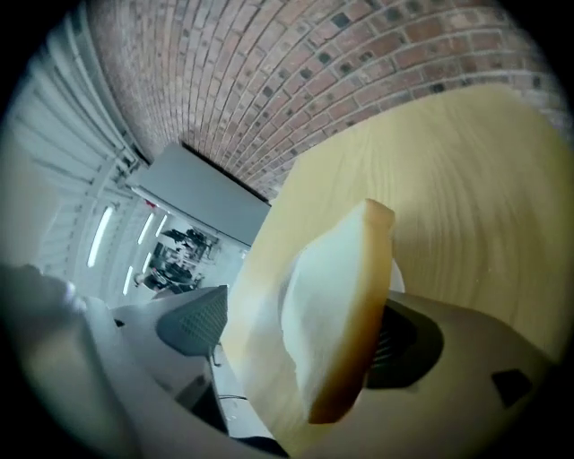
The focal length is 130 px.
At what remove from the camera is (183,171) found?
1.018 metres

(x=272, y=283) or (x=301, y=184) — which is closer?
(x=272, y=283)

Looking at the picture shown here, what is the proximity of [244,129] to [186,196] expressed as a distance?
810mm

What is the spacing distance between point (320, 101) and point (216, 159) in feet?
3.626

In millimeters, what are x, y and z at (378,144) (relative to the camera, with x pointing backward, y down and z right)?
(-208, -155, 171)

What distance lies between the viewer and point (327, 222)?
0.216 metres

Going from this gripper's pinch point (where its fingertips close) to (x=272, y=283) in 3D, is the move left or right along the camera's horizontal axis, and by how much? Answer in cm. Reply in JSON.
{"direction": "left", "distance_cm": 2.3}

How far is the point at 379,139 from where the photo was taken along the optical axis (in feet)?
0.690

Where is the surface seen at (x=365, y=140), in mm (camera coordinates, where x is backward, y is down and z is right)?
(-242, -186, 167)

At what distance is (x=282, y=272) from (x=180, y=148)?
150.4 cm

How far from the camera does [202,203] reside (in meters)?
1.137

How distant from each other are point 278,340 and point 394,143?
0.368m

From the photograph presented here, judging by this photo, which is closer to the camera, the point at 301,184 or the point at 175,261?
the point at 301,184

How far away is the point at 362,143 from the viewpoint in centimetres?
24.4

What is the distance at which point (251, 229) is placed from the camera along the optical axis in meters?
1.449

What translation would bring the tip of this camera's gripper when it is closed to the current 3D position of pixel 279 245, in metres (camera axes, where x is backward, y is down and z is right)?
(-0.182, -0.012, -0.012)

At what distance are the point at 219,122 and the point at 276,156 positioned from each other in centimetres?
44.0

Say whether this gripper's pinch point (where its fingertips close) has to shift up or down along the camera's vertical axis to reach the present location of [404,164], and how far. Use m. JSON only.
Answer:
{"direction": "up", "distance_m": 0.143}

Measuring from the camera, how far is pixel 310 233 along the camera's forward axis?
0.233 m

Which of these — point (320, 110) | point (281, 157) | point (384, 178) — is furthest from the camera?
point (281, 157)

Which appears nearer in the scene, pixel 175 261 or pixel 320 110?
pixel 320 110

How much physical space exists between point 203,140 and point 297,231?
1216mm

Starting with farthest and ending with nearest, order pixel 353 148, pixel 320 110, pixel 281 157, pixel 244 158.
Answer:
1. pixel 244 158
2. pixel 281 157
3. pixel 320 110
4. pixel 353 148

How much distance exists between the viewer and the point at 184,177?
1.026 metres

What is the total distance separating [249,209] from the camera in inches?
56.44

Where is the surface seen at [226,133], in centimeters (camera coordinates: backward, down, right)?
(-76.5, -62.7, -41.6)

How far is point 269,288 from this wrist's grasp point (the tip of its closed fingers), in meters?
0.149
